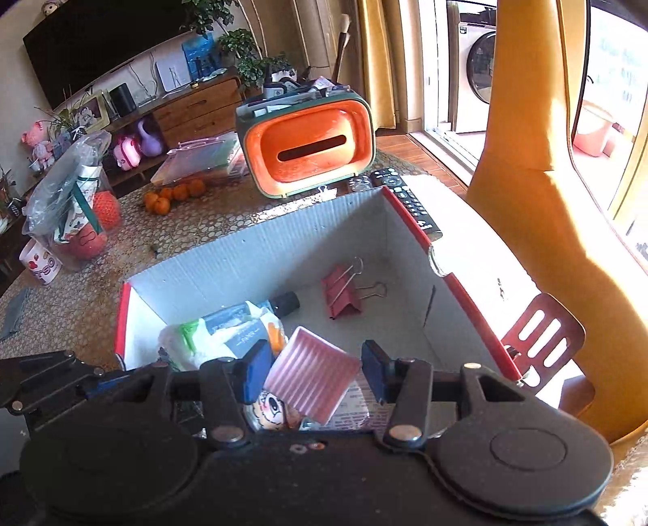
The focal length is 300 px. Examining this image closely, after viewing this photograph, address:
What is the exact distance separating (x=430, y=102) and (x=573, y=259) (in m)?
1.32

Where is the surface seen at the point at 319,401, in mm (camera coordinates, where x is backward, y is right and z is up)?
(-135, 1, -59)

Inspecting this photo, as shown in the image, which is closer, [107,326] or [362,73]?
[107,326]

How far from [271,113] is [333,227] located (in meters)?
0.19

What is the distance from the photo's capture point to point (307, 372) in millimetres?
141

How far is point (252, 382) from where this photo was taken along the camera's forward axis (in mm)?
99

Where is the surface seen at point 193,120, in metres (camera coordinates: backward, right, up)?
(-1.404, -0.686, 0.861)

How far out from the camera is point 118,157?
4.625 ft

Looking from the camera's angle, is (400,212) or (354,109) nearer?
(400,212)

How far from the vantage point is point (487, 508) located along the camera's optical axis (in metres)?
0.03

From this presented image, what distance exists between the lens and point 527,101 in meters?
0.34

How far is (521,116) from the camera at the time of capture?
1.201ft

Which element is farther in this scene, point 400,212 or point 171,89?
point 171,89

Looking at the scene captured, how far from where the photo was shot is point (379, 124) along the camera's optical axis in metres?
1.46

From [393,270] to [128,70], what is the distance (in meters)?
2.05

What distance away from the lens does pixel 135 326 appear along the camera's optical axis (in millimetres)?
246

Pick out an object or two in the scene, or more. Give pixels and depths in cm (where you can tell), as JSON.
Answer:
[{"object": "mug", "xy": [40, 263]}, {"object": "yellow chair", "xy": [539, 202], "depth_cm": 39.7}, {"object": "pink ribbed soap dish", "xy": [309, 378], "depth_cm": 14.0}, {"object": "clear case", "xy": [198, 160]}, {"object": "pink binder clip", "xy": [344, 293], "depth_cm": 30.1}]

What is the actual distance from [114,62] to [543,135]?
2.08 metres
